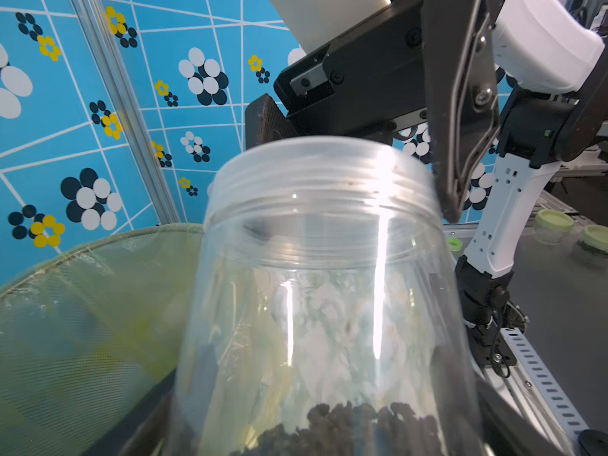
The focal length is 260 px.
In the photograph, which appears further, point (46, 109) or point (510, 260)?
point (46, 109)

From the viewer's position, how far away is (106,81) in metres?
0.576

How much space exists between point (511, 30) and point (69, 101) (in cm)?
70.3

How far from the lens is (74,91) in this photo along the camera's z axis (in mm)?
512

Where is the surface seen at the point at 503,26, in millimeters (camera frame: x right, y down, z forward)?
(177, -167, 206)

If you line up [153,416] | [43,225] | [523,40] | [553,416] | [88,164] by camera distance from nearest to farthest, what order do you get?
[153,416] < [523,40] < [553,416] < [43,225] < [88,164]

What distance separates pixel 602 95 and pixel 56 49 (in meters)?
0.823

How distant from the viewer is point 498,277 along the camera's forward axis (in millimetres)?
414

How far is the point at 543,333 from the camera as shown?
466mm

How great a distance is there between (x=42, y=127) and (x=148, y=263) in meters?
0.329

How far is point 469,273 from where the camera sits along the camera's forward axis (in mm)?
443

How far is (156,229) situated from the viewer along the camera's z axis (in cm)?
36.3

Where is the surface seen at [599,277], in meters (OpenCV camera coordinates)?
(0.678, 0.108, 0.550)

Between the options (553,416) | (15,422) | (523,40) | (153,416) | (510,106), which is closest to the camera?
(153,416)

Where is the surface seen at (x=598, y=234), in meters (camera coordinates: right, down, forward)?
(0.726, 0.016, 0.584)

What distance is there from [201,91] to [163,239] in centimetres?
41.6

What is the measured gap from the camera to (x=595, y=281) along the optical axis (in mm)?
543

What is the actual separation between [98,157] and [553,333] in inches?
38.39

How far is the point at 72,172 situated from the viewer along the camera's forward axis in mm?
512

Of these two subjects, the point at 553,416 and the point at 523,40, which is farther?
the point at 553,416

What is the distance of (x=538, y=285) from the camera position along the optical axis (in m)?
0.550

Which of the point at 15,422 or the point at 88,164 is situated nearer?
the point at 15,422

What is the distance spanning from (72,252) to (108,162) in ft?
1.126
